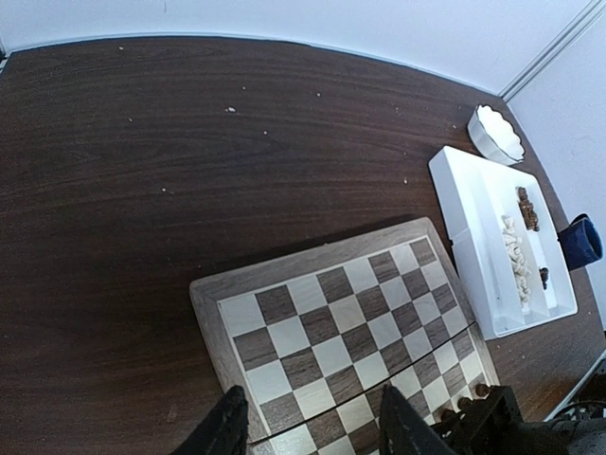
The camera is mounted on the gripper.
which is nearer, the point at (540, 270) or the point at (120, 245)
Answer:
point at (120, 245)
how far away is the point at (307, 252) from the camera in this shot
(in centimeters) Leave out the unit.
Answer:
30.3
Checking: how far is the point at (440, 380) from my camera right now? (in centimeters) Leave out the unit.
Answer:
29.3
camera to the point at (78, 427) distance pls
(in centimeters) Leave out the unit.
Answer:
18.8
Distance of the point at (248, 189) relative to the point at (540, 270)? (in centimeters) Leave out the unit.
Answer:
49.6
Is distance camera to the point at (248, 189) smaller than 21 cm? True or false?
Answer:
false
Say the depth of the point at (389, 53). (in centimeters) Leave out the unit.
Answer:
57.8
